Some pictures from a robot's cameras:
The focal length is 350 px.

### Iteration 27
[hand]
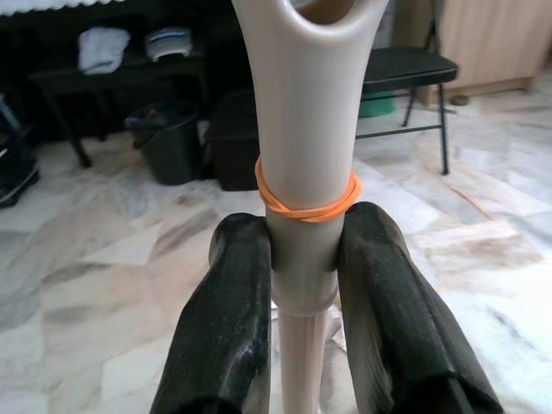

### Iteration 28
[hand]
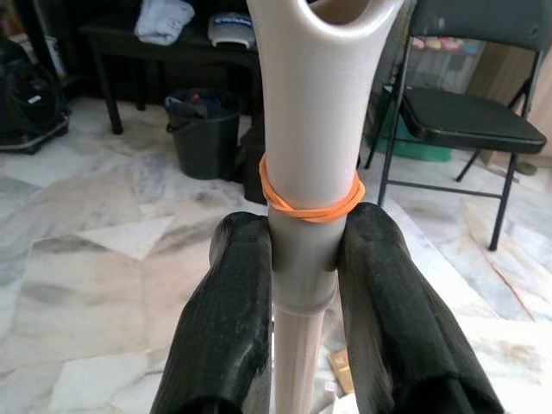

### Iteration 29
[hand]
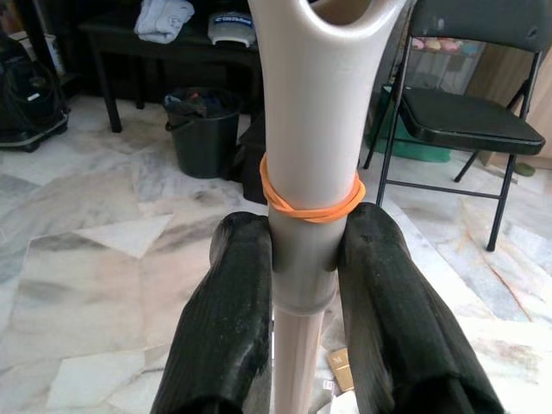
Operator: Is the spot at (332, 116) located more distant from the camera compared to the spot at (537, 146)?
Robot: No.
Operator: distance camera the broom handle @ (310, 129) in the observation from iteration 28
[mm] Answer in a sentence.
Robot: The picture puts the broom handle @ (310, 129) in the observation from iteration 28 at a depth of 67 mm.
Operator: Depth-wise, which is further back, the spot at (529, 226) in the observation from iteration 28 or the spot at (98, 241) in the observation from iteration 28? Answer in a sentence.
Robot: Of the pair the spot at (529, 226) in the observation from iteration 28 and the spot at (98, 241) in the observation from iteration 28, the one farther out is the spot at (529, 226) in the observation from iteration 28.
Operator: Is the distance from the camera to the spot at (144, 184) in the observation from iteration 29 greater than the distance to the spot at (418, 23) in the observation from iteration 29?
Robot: Yes.
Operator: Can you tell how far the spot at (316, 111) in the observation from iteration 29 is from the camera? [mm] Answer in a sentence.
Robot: In camera coordinates, the spot at (316, 111) in the observation from iteration 29 has a depth of 65 mm.
